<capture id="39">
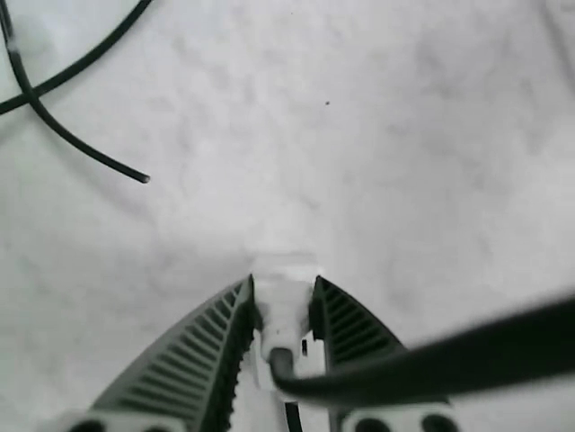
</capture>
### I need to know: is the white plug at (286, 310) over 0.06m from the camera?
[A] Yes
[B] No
[A] Yes

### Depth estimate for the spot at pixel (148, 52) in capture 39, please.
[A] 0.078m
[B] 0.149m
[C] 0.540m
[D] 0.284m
[B] 0.149m

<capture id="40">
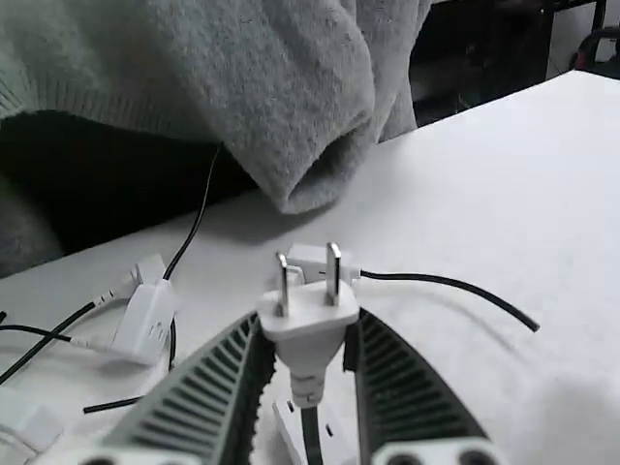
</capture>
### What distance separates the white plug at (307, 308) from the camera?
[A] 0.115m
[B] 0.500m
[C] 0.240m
[A] 0.115m

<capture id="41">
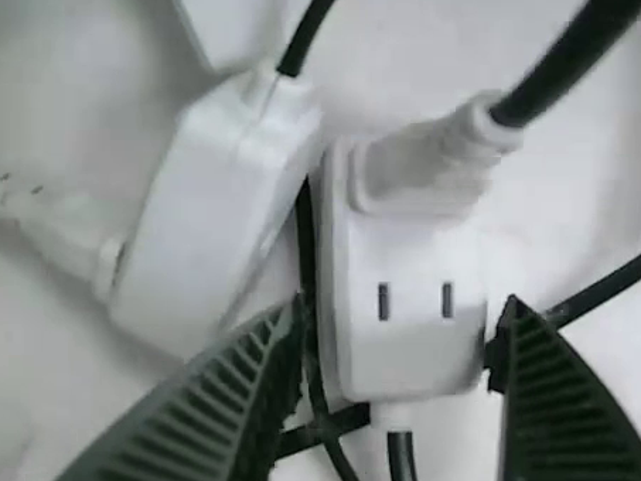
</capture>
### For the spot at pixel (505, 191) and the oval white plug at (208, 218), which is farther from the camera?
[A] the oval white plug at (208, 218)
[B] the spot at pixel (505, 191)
[B] the spot at pixel (505, 191)

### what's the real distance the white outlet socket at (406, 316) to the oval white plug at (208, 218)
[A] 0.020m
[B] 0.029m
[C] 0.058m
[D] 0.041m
[D] 0.041m

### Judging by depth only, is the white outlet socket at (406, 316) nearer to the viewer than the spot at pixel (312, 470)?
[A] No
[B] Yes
[B] Yes

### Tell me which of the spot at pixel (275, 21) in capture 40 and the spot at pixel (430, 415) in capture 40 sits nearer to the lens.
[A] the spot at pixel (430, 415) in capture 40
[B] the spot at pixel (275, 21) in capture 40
[A] the spot at pixel (430, 415) in capture 40

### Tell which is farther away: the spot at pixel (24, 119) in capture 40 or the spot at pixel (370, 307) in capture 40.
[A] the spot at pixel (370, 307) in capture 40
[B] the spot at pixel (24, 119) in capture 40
[B] the spot at pixel (24, 119) in capture 40

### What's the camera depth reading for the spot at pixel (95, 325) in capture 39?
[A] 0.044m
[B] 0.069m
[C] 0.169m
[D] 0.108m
[C] 0.169m

